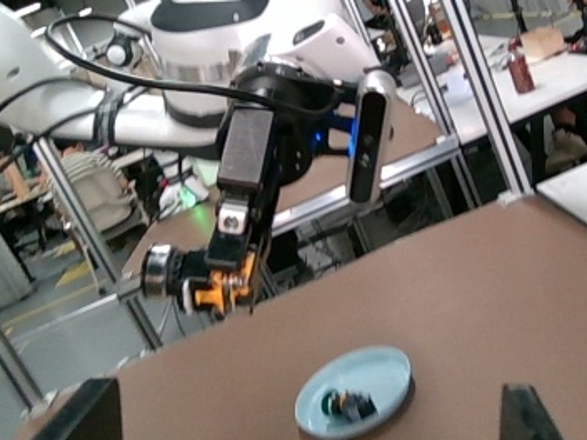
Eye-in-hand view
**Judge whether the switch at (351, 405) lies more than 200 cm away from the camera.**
no

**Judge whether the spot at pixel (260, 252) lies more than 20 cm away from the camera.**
yes

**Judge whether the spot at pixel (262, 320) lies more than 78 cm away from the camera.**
yes

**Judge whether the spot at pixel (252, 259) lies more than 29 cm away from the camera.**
yes

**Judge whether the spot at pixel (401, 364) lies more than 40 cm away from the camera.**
yes

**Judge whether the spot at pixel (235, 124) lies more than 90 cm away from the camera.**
no

